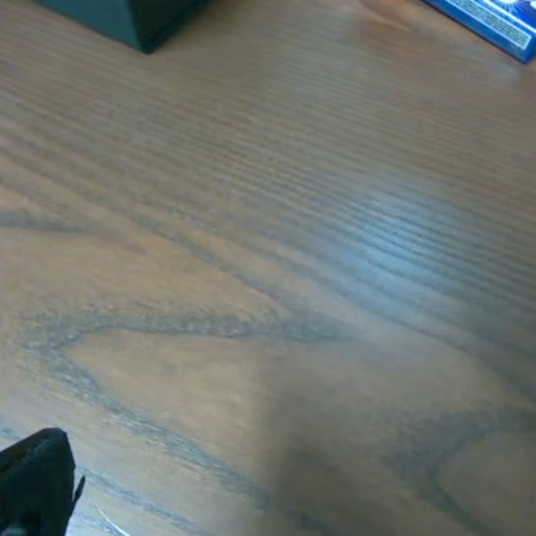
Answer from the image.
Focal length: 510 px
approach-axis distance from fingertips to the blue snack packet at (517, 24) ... 0.216 metres
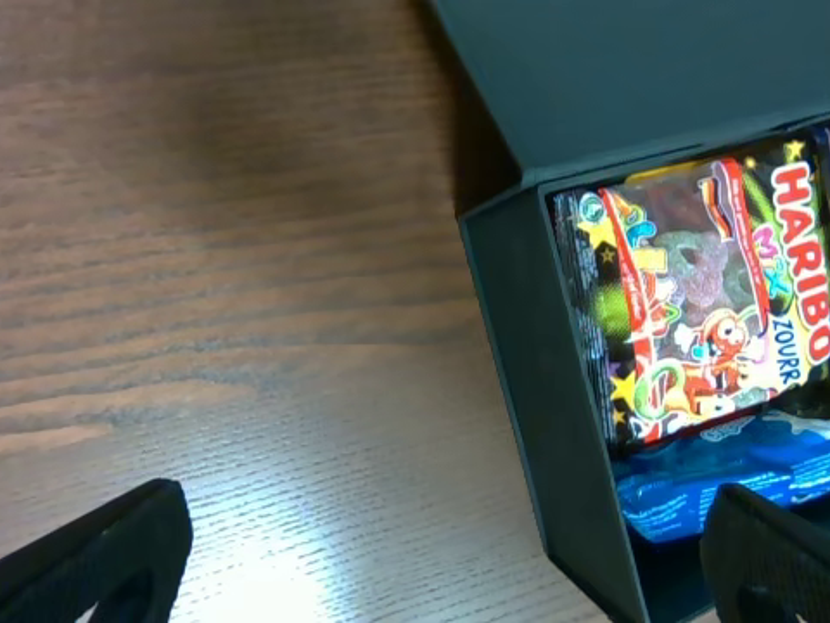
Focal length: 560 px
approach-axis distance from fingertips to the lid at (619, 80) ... 0.171 metres
